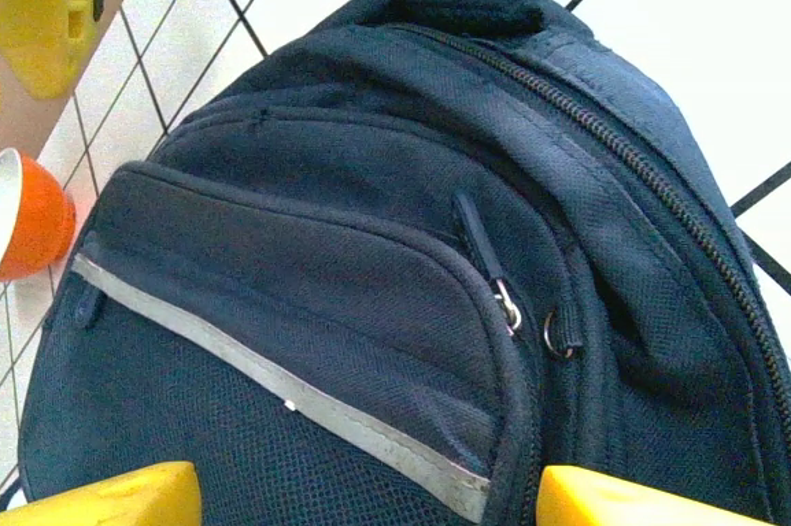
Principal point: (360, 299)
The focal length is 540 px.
Give the metal zip slider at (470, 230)'s coordinates in the camera frame, in cm, with axes x right, y down, z forward.

[2.9, -1.8, 14.2]

